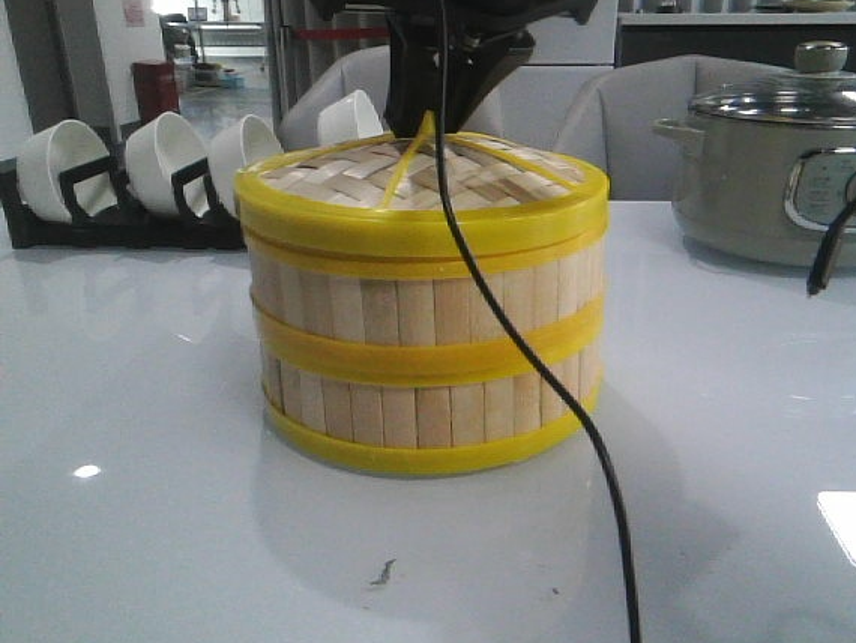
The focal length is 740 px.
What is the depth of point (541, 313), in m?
0.39
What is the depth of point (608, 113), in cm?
108.6
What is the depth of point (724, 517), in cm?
37.2
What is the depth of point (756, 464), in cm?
41.5
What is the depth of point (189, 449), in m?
0.43
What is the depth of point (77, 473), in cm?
40.9
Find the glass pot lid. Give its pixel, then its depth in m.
(822, 89), 0.697 m
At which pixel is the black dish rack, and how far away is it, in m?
(227, 233), 0.759 m
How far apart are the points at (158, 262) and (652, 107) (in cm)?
72.6
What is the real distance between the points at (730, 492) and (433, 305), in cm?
18.7
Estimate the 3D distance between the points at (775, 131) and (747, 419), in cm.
30.9
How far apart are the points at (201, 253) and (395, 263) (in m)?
0.48
